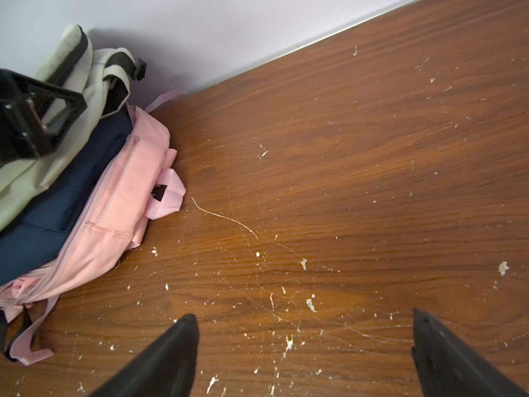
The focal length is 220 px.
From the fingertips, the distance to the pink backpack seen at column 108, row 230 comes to 34.2 cm.
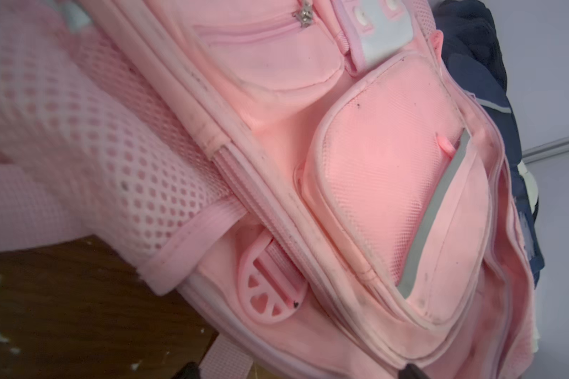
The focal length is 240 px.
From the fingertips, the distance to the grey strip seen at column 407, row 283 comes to 7.0 cm.
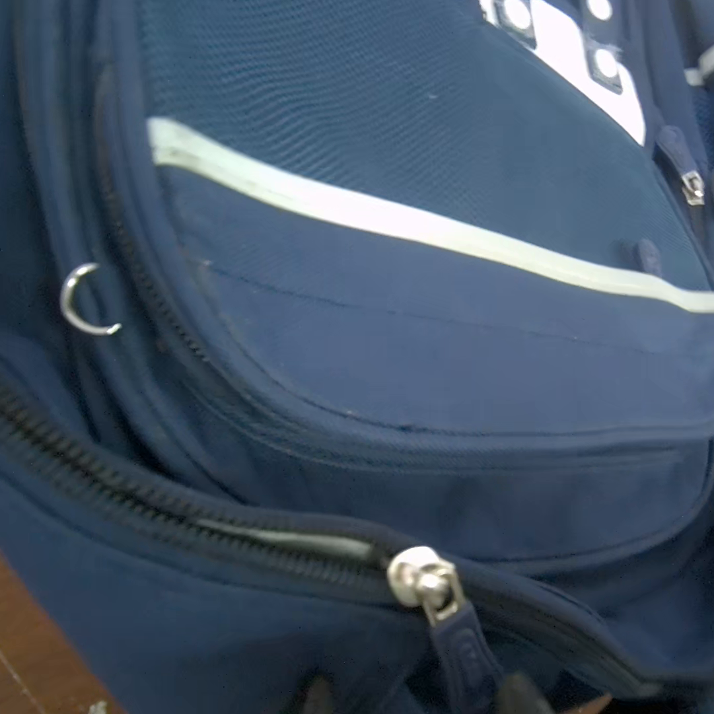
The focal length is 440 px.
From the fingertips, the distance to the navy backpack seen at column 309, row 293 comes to 7.7 cm.
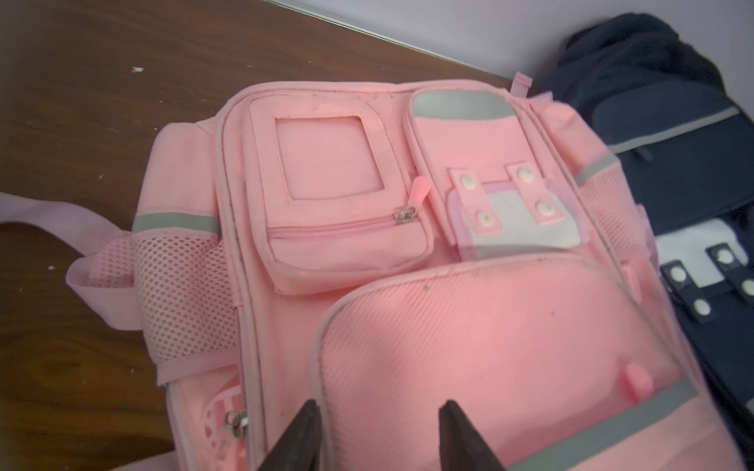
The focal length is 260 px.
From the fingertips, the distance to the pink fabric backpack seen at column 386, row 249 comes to 8.7 cm.
